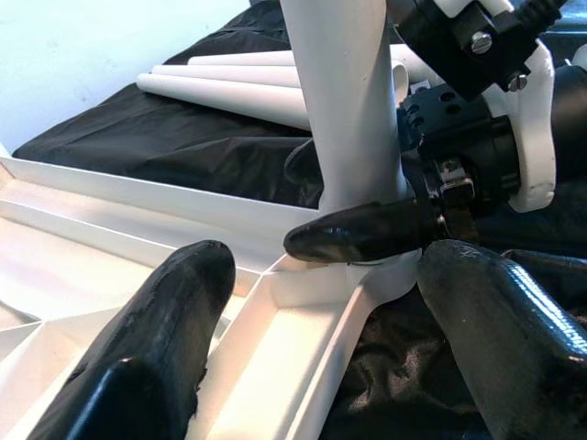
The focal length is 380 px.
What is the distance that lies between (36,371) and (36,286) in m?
0.070

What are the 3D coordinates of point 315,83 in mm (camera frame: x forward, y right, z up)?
(147, 7, 53)

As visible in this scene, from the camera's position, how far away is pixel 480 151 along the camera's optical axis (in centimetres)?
15.3

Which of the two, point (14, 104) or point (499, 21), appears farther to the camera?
point (14, 104)

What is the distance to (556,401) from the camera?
5.8 cm

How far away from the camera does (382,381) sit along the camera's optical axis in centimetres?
15.6

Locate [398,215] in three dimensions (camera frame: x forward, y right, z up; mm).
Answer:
(161, 43, 1)

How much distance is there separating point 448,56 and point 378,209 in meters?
0.066

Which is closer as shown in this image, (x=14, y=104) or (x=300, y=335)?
(x=300, y=335)

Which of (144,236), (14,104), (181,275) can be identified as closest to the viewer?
(181,275)

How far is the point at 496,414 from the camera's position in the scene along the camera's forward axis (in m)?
0.072

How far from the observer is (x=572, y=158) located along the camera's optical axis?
0.150m

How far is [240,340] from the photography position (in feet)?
0.539

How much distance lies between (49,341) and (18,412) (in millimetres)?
34

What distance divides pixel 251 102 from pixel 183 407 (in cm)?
32.0

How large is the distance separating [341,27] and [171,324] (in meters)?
0.112

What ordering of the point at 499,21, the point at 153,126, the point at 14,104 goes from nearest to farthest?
the point at 499,21
the point at 153,126
the point at 14,104

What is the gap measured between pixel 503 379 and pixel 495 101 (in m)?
0.120

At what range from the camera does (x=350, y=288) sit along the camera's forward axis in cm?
17.7

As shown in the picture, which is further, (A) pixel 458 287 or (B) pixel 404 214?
(B) pixel 404 214

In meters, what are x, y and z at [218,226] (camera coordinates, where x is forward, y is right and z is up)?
(0.247, -0.052, -0.005)

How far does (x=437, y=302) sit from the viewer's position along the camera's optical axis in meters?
0.095

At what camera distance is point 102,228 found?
0.806 feet
